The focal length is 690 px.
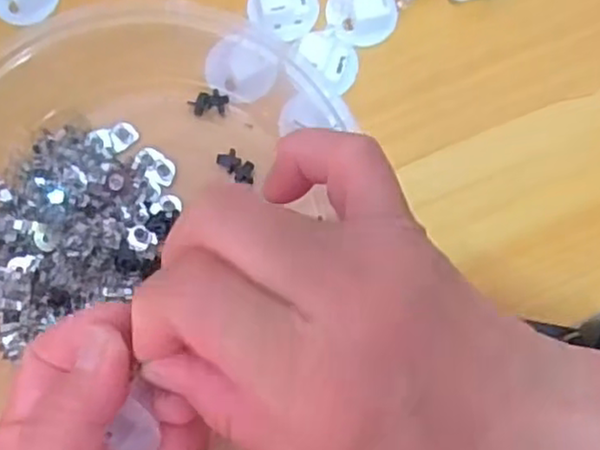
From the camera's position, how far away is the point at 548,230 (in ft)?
1.054

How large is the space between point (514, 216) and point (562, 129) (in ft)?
0.156

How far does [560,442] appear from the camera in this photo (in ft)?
0.574

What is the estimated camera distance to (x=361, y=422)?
157 mm

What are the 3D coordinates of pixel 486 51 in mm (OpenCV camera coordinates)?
(88, -81, 340)

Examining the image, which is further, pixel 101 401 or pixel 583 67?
pixel 583 67

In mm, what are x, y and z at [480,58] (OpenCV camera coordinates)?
(85, -78, 340)

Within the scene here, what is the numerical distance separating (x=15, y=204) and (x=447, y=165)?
0.192 meters

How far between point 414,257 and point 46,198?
7.36 inches

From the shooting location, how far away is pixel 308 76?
31.6cm

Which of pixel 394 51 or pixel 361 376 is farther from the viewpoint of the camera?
pixel 394 51

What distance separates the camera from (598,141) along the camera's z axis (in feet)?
1.086

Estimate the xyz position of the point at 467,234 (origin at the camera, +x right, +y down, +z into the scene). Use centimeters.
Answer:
(7.4, 0.5, 31.2)

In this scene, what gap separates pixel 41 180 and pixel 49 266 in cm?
4.0

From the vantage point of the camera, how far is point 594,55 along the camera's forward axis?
1.108ft

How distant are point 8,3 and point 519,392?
285 millimetres

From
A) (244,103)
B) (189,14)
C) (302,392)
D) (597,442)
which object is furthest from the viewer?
(244,103)

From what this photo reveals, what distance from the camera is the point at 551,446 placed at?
17.4 centimetres

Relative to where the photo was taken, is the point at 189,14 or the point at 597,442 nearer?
the point at 597,442

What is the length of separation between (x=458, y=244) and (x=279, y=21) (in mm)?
132

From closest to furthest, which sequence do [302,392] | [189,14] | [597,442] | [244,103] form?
[302,392] < [597,442] < [189,14] < [244,103]

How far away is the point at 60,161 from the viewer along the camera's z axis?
12.12 inches

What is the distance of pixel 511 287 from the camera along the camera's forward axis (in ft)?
1.014
